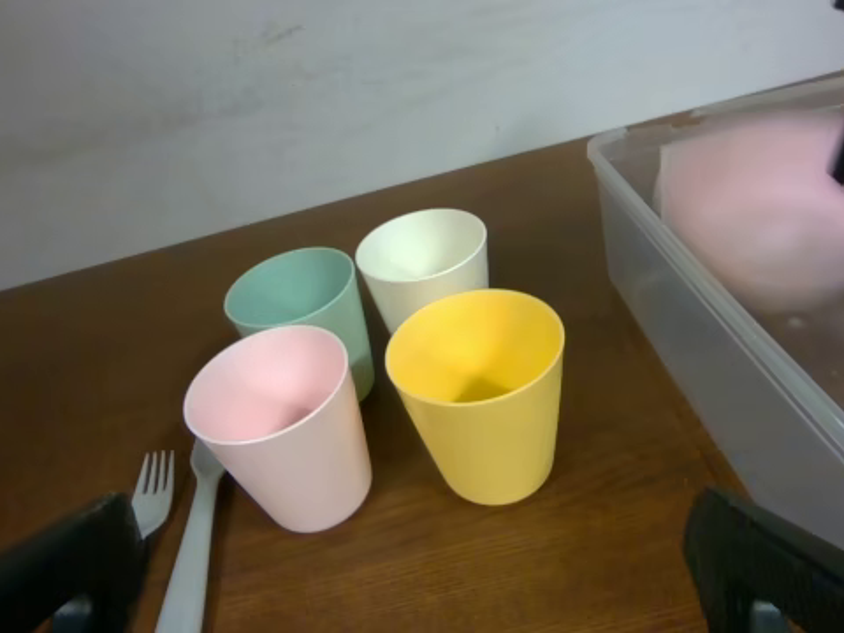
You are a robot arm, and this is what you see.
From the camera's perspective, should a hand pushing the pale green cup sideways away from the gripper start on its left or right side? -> Right
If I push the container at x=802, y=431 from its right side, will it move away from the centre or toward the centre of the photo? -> Toward the centre
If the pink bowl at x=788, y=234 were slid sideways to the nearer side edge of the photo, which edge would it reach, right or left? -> Right
